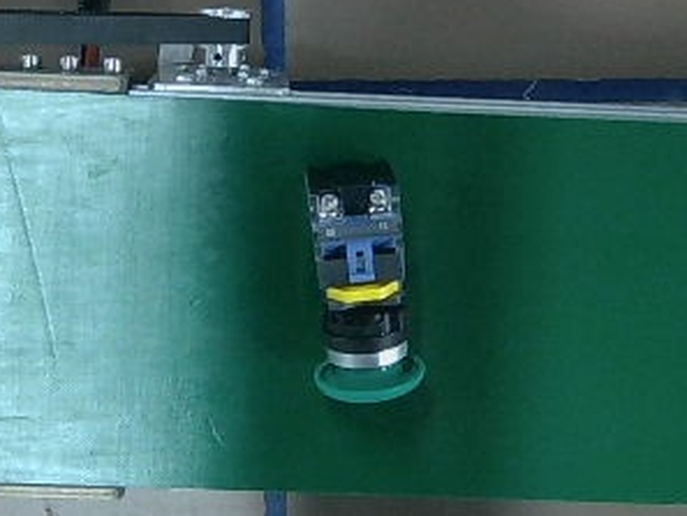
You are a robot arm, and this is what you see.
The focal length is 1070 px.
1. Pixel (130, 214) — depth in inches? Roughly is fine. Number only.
15
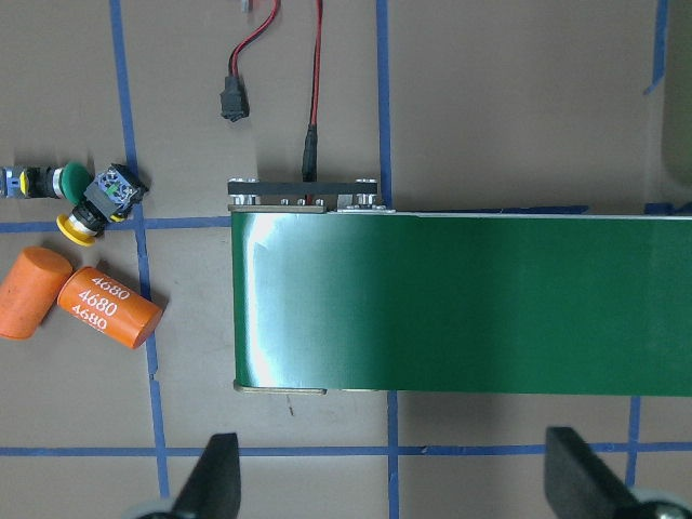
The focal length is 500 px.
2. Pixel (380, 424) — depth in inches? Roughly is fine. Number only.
20
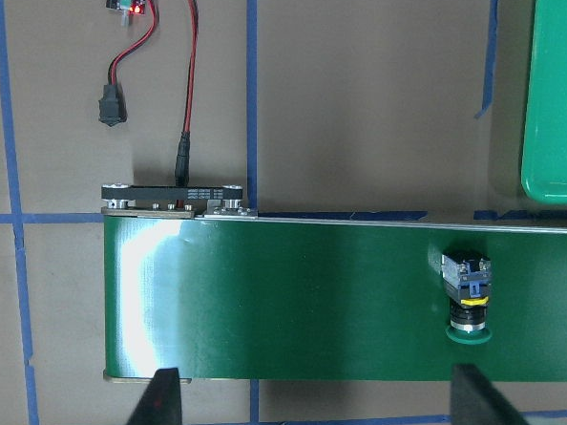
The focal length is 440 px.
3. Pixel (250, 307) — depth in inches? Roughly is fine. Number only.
16
